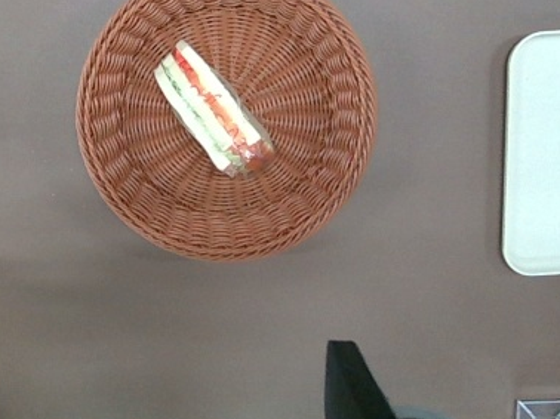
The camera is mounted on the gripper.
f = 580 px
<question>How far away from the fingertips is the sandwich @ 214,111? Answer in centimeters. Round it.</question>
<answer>36 cm</answer>
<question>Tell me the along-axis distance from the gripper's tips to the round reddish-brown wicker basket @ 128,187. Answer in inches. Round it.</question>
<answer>17 in</answer>
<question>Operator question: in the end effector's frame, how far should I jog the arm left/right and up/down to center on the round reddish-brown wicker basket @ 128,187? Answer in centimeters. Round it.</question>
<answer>6 cm left, 4 cm down</answer>
